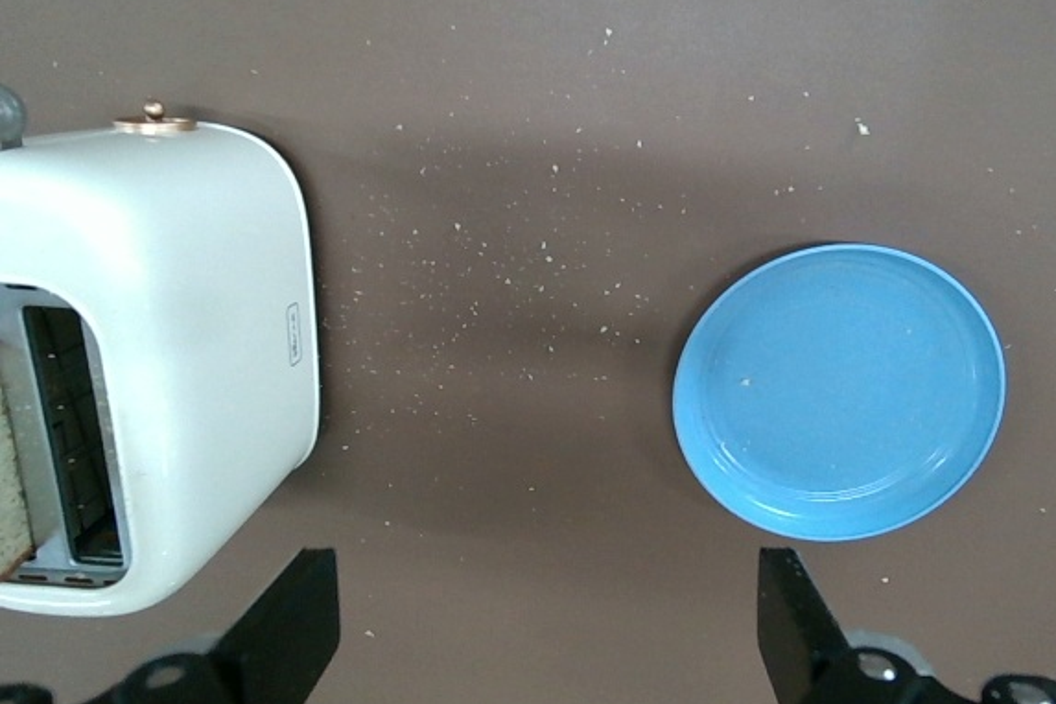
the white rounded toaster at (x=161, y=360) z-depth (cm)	30.4
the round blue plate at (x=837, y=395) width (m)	0.199
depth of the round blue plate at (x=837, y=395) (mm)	450
